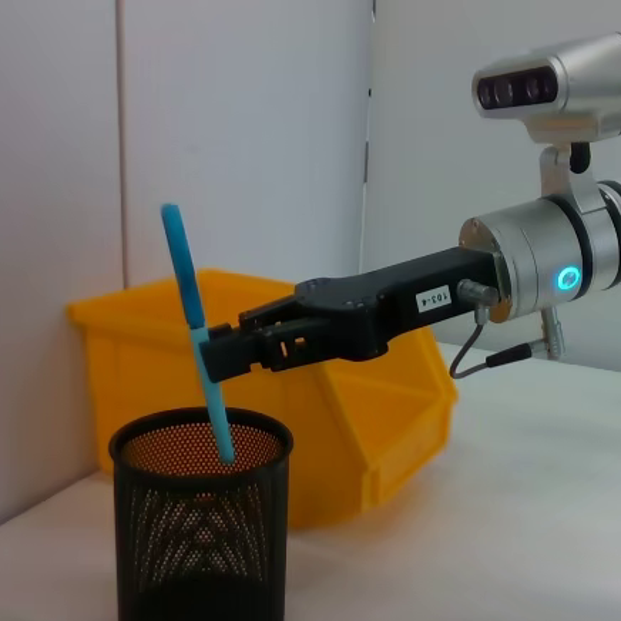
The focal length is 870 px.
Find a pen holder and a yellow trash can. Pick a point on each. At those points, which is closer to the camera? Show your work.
Pen holder: pixel (198, 520), depth: about 38.3 cm
Yellow trash can: pixel (369, 420), depth: about 63.1 cm
Compare the depths: 38.3 < 63.1
Answer: pen holder
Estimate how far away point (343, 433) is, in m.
0.49
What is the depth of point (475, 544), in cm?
53.9
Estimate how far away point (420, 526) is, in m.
0.56
